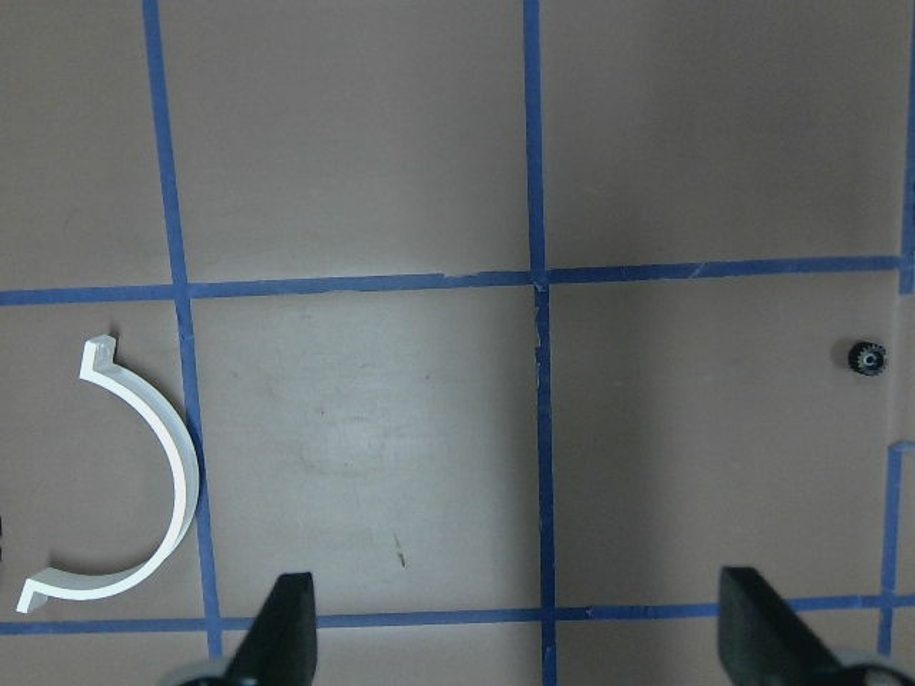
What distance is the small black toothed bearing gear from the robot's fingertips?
About 38.4 centimetres.

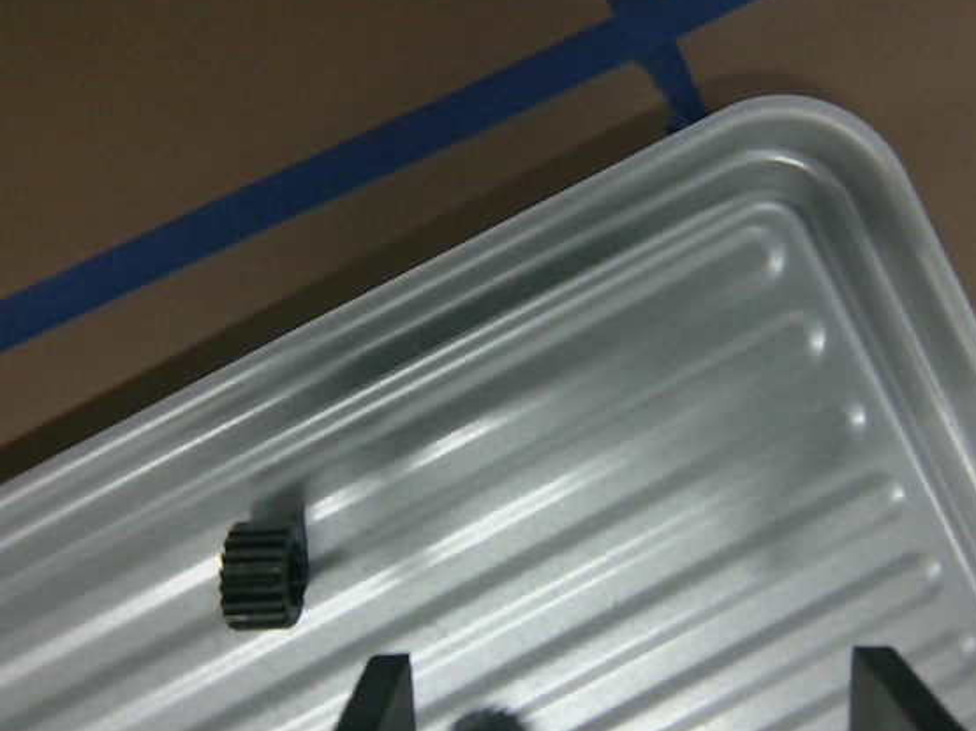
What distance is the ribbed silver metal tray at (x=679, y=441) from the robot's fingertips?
About 5.1 centimetres.

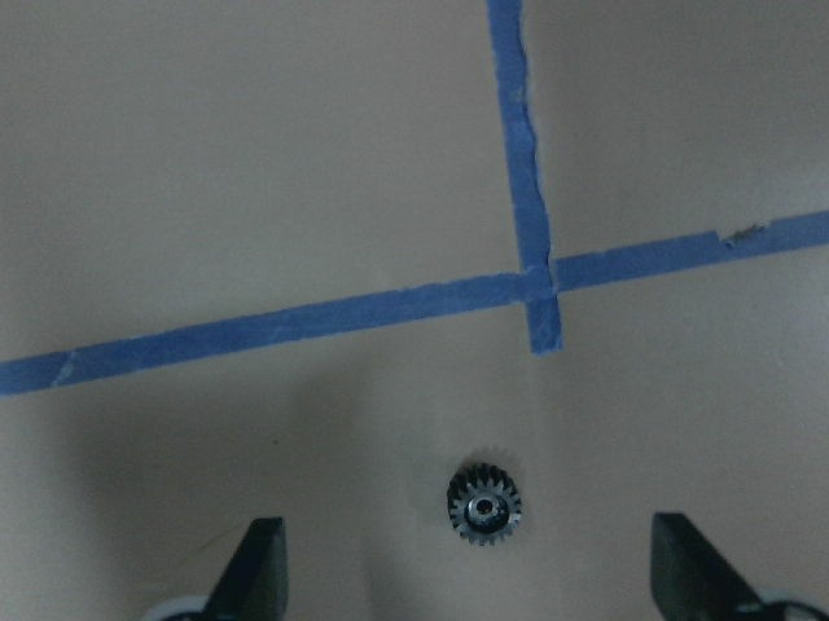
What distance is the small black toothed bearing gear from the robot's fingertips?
About 2.2 centimetres.

